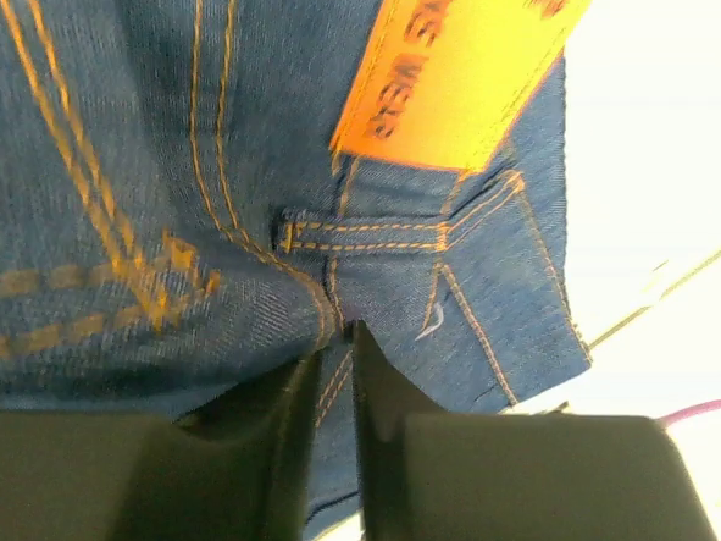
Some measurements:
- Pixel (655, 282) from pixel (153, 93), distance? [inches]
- ~10.0 in
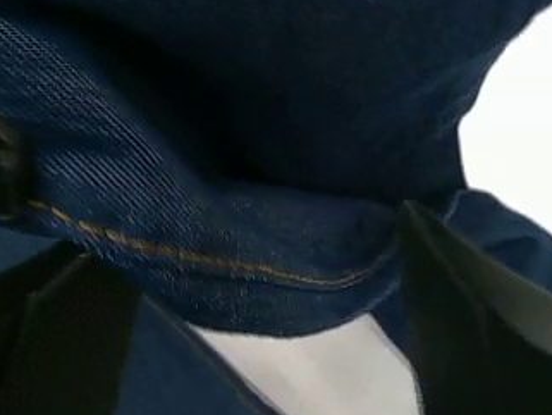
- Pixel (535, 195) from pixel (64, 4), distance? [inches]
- ~12.0 in
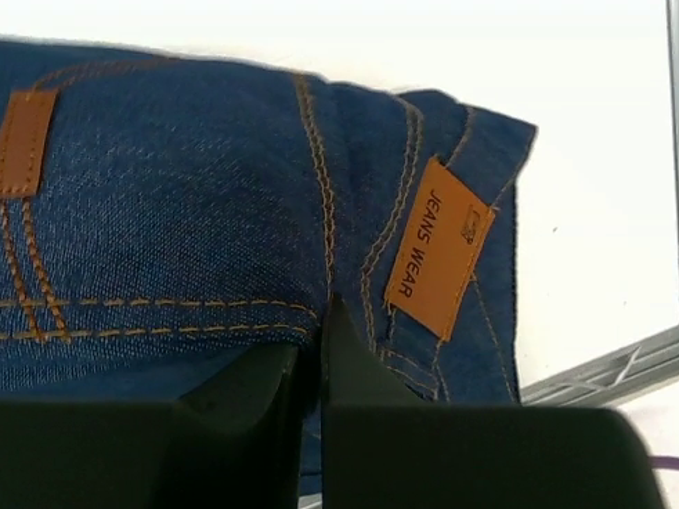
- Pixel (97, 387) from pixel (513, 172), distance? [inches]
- ~8.6 in
